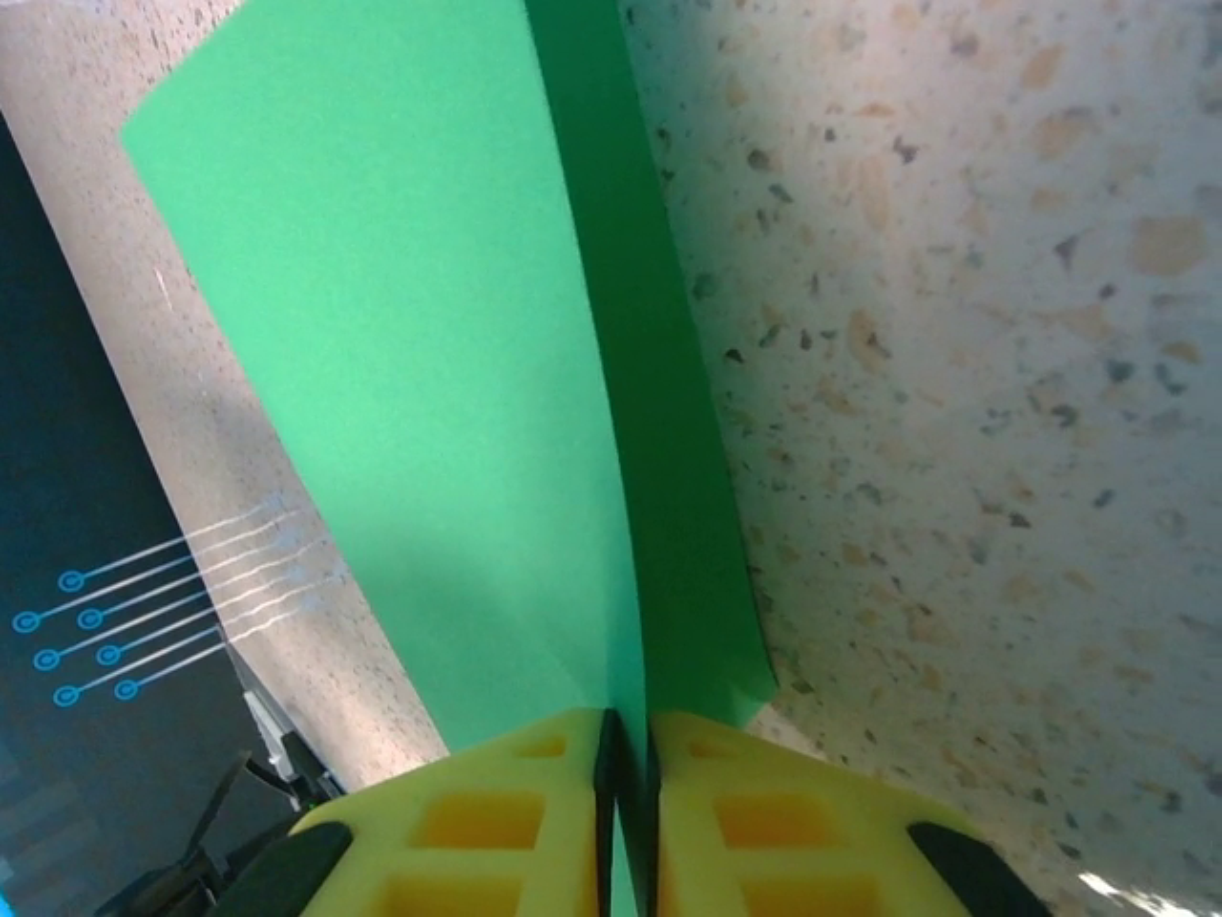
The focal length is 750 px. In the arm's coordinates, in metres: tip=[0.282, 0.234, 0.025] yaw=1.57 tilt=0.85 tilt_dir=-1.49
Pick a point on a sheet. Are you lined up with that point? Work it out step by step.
Sheet: pixel (421, 383)
Spot straight below the gripper: (727, 668)
Error right in the image ~ -0.049 m
Error up in the image ~ 0.032 m
Image right, in the arm's axes = (cos(yaw), sin(yaw)) = (cos(1.57), sin(1.57)) = (0.001, 1.000)
Image up, in the arm's axes = (-sin(yaw), cos(yaw)) = (-1.000, 0.001)
Move = error right * image right + error up * image up = -0.049 * (0.001, 1.000) + 0.032 * (-1.000, 0.001) = (-0.032, -0.049) m
Target = tip + move = (0.282, 0.234) + (-0.032, -0.049) = (0.250, 0.185) m
Length of the move = sqrt((-0.032)**2 + (-0.049)**2) = 0.059 m
Lined up (within 0.02 m)? 0.059 >= 0.02, so no
